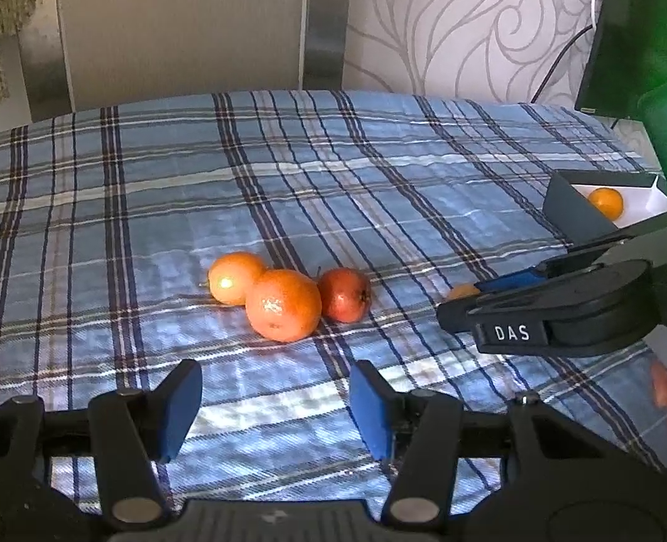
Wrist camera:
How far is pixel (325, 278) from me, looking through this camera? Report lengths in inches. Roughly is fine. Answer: 10 in
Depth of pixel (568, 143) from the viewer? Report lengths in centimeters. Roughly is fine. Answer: 54 cm
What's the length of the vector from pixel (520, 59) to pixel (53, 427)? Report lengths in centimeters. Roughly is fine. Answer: 83 cm
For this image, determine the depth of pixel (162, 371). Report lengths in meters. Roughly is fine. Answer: 0.22 m
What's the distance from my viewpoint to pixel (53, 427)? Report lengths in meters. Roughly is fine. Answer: 0.08 m
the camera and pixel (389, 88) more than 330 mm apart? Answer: Yes
